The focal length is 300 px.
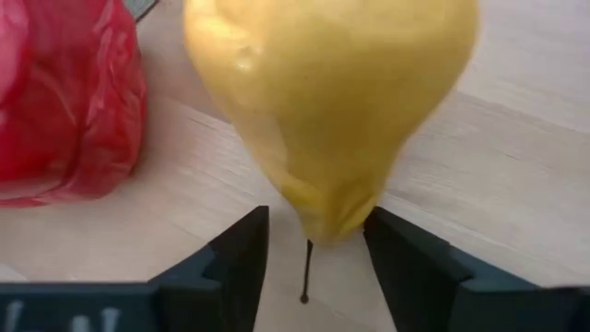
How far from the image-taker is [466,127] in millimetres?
105

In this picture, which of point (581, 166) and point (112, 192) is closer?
point (581, 166)

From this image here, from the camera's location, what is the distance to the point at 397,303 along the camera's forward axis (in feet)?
0.268

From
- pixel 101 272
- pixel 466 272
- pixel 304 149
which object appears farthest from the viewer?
pixel 101 272

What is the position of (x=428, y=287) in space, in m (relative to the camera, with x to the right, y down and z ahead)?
(0.030, 0.027, 0.067)

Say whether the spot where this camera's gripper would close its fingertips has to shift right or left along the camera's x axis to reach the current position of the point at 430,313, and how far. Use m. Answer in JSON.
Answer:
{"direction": "right", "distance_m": 0.020}

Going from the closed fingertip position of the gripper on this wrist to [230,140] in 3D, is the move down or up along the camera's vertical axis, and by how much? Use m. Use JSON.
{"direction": "up", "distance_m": 0.029}

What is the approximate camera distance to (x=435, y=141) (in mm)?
106

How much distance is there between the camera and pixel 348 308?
9.9cm

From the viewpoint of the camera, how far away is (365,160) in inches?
3.43

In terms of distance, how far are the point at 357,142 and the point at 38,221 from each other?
135mm

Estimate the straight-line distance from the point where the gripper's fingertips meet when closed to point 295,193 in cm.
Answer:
2.3

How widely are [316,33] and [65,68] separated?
71mm

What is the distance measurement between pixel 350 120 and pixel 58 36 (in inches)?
3.27

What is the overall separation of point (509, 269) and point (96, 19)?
15.4cm

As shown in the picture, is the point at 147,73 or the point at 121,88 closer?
the point at 121,88

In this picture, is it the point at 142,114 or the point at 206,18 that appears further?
the point at 142,114

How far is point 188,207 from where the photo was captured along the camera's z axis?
4.54 inches

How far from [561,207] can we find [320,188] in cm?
7.9

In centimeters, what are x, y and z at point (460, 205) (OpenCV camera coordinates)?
(5.6, 1.3, 10.0)

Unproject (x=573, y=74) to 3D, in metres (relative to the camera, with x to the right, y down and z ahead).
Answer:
(0.098, -0.032, 0.104)

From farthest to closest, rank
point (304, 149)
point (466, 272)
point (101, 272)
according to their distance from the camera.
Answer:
point (101, 272)
point (304, 149)
point (466, 272)

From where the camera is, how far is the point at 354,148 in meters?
0.084

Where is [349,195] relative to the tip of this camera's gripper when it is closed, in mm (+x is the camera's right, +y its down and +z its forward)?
(6, -10, -17)

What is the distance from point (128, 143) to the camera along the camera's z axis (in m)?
0.108

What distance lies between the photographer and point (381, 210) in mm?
100

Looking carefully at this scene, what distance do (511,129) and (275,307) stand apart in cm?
10.3
